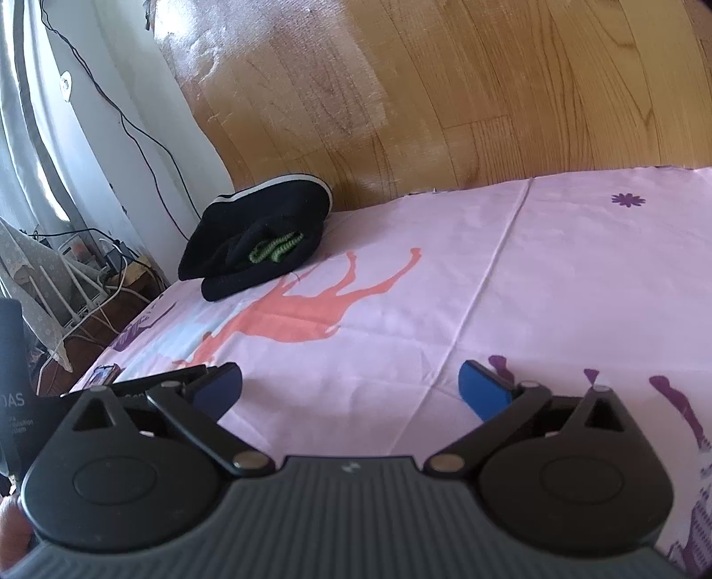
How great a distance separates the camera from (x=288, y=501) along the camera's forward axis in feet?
0.151

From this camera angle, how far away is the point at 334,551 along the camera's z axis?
3.9cm

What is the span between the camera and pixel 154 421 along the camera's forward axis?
0.073 metres

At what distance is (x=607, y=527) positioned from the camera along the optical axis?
1.39 inches

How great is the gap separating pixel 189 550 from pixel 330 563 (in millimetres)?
21

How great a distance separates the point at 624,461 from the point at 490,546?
3.7 centimetres

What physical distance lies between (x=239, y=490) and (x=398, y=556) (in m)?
0.028

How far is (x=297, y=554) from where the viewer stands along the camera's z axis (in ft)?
0.124

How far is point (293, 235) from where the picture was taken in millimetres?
350

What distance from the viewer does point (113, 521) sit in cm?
3.6

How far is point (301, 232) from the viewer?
35.0cm

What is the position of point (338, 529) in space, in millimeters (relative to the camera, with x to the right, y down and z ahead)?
(-3, 34, 42)

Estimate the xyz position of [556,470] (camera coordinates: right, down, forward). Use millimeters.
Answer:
(37, 31, 50)

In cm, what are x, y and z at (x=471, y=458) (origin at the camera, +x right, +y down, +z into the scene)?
(2.2, 3.0, 5.8)

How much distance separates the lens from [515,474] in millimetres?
50

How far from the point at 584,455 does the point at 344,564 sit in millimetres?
50

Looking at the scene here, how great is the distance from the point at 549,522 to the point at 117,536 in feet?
0.236
